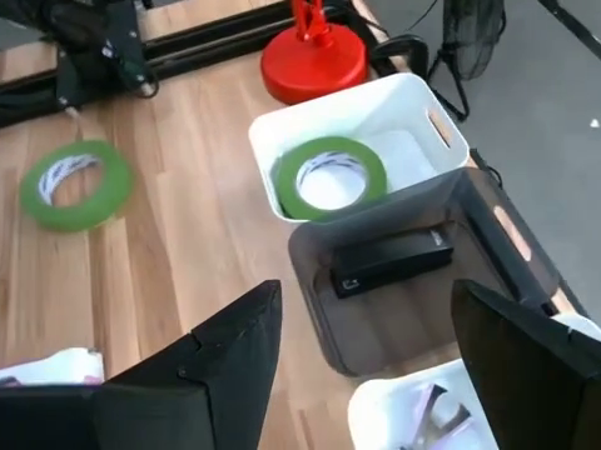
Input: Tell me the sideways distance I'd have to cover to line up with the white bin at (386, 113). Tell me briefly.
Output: Roughly 51 millimeters right for the white bin at (386, 113).
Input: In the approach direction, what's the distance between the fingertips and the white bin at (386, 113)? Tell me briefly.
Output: The white bin at (386, 113) is 404 millimeters ahead.
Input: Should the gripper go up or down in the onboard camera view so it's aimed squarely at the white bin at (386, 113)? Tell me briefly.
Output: Looks like up.
